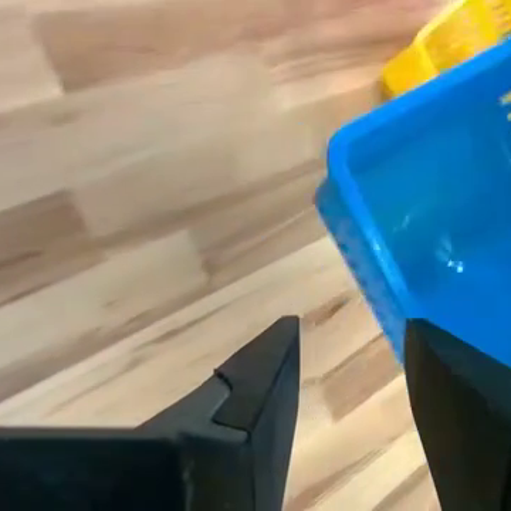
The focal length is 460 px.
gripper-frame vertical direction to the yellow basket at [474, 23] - up
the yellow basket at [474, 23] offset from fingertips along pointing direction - 0.30 metres
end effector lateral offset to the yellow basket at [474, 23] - 0.11 metres to the right
